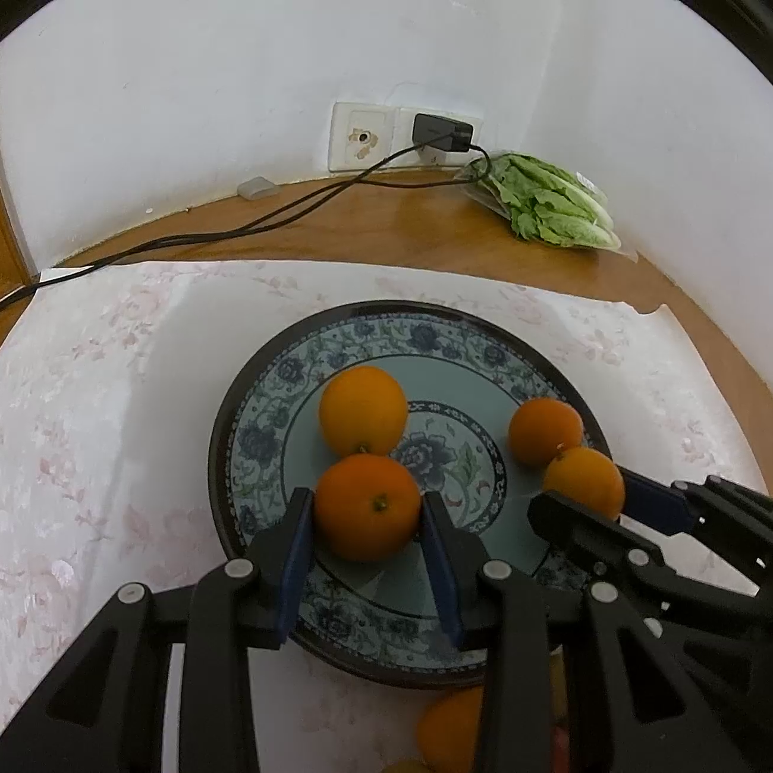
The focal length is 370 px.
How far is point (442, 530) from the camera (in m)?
0.095
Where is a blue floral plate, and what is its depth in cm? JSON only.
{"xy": [367, 618], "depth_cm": 10.6}
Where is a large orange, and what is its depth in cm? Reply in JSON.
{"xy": [367, 503], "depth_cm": 10.5}
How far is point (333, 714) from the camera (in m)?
0.090
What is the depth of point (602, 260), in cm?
36.0
